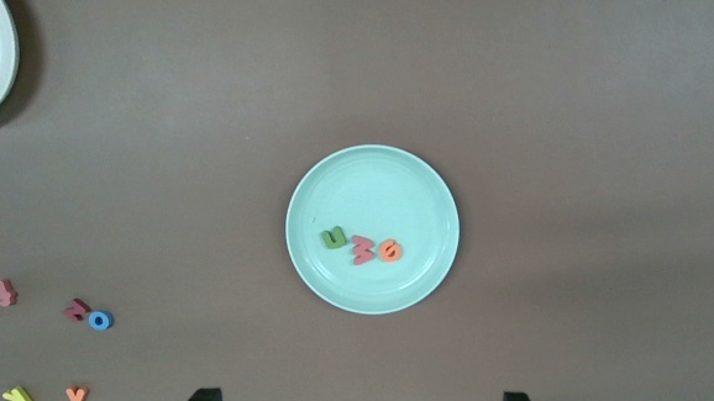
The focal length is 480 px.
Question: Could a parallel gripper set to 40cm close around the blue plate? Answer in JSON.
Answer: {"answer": true}

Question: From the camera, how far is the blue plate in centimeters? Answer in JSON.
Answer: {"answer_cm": 55.8}

